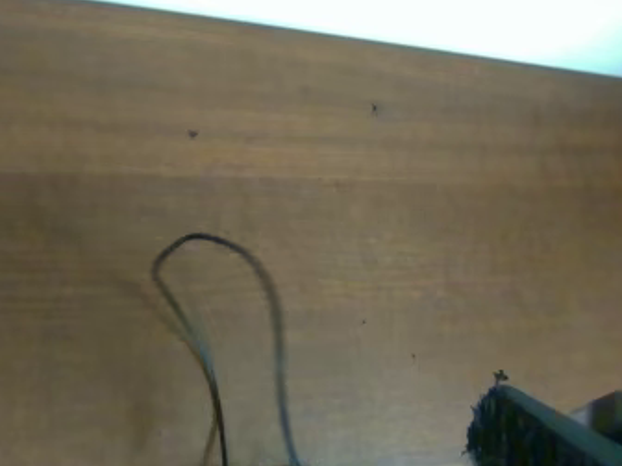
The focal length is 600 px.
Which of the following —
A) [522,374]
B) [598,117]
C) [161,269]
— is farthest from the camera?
[598,117]

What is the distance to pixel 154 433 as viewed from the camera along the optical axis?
0.387 meters

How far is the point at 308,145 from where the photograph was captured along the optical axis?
20.55 inches

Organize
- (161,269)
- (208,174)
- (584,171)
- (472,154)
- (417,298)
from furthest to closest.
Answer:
1. (584,171)
2. (472,154)
3. (417,298)
4. (208,174)
5. (161,269)

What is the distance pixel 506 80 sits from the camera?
2.276 ft

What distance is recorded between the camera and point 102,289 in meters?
0.393

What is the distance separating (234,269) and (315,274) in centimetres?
7.1

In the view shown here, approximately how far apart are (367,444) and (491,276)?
0.208 metres

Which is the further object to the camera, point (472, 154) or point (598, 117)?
point (598, 117)

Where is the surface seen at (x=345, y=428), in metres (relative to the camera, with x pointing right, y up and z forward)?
(0.023, -0.144, 0.464)

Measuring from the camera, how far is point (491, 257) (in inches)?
23.55

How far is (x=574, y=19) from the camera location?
2.103ft

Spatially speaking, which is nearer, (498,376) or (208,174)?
(208,174)

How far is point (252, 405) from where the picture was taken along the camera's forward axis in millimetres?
430

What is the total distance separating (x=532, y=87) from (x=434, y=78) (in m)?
0.145

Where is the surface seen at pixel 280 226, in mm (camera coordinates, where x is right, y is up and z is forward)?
(-26, 5, 483)

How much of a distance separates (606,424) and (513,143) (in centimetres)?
47.0

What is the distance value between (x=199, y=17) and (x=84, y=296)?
263mm

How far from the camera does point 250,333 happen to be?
0.444 meters

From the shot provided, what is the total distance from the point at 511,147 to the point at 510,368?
0.231 m

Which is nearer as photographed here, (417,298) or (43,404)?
(43,404)

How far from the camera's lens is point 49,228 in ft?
1.260

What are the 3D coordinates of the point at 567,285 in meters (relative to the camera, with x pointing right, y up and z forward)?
(0.245, -0.050, 0.642)
